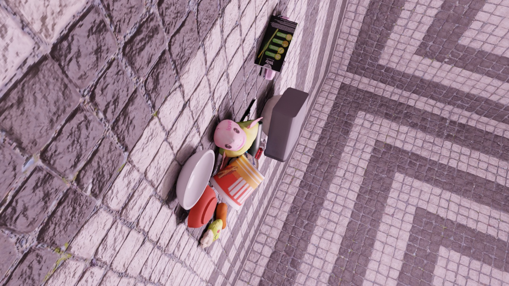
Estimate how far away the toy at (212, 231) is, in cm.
127.5
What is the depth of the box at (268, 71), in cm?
116.5
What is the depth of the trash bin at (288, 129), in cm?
140.7
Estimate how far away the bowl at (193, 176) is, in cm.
85.1
